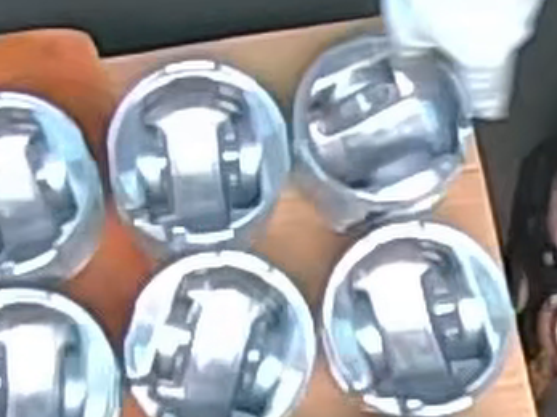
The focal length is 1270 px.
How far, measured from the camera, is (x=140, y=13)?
7.057 feet

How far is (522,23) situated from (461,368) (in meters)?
0.276

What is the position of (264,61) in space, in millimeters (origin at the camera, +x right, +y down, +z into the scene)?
(-10, -102, 878)

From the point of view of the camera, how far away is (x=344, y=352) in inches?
31.11

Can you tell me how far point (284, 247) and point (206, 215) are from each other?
0.068 m

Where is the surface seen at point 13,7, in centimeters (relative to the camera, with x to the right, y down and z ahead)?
(-44.5, -33.8, 209.9)

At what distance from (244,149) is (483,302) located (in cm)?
17.2

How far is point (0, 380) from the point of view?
2.548 feet

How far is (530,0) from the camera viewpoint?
587 mm

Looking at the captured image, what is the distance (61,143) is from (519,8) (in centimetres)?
31.1

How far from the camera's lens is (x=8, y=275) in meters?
0.758

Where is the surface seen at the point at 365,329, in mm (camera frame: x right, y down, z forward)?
(52, 72, 773)

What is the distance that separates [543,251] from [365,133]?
12.70 inches

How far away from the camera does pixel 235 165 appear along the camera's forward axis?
2.660ft

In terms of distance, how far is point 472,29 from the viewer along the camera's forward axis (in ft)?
1.977

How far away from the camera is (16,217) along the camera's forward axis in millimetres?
814

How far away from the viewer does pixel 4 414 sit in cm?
78.2
